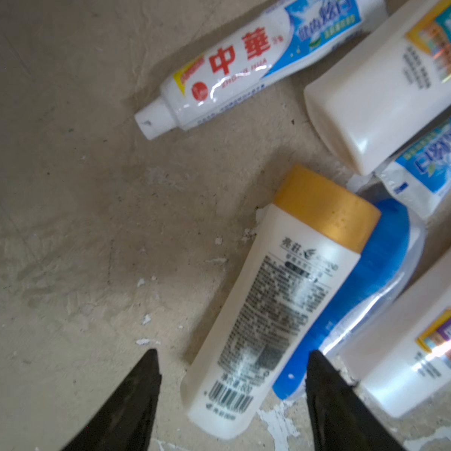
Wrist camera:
Prompt: Quick check: the bottle near (316, 227) wider than 17 mm? Return a boolean.
Response: True

Prompt: Along its longest axis, how long is the bottle near (316, 227)?
Response: 117 mm.

Prompt: How far does the camera sit from the bottle near (316, 227)?
Response: 99 mm.

